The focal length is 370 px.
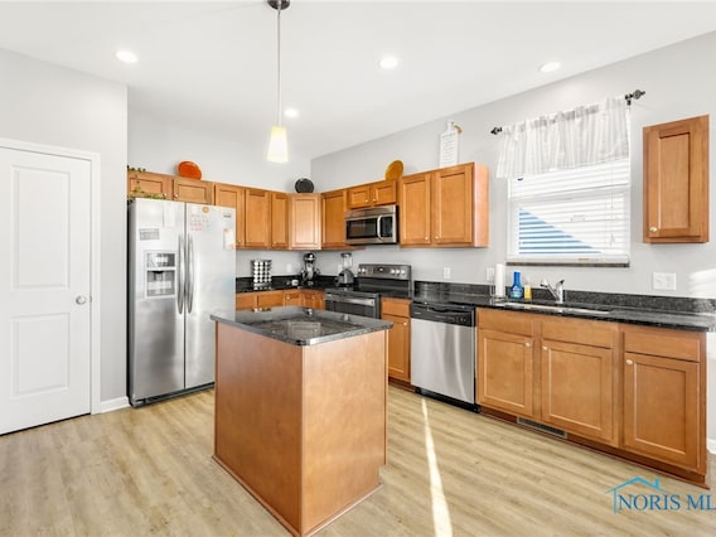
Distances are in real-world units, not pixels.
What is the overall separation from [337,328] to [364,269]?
114 inches

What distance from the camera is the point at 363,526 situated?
1.87m

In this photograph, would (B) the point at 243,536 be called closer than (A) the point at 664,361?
Yes

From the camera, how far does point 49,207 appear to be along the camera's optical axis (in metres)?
2.91

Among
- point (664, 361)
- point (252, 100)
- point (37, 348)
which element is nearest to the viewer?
point (664, 361)

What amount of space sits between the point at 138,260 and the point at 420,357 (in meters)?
2.80

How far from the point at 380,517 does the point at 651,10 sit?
3.44 m

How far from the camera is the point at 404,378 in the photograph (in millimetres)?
3894

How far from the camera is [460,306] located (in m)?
3.35

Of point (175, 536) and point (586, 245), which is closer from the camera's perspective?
point (175, 536)

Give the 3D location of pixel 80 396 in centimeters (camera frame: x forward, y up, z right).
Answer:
(305, -108, -235)

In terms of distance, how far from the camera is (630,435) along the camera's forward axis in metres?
2.50

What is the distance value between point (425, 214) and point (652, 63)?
6.94 ft

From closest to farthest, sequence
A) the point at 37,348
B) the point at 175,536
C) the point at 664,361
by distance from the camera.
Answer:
the point at 175,536, the point at 664,361, the point at 37,348

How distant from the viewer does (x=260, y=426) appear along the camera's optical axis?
6.63ft

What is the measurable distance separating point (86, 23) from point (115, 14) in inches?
10.3

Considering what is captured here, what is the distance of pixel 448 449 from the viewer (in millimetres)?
2666

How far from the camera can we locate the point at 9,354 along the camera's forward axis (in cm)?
274

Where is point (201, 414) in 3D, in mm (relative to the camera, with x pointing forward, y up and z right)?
(3187, -1267, -1369)

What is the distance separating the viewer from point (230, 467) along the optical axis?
231cm

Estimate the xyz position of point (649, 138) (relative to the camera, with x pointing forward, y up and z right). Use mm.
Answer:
(2680, 906, 2022)

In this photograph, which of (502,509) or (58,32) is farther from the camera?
(58,32)

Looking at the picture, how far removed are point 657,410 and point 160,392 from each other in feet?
12.7
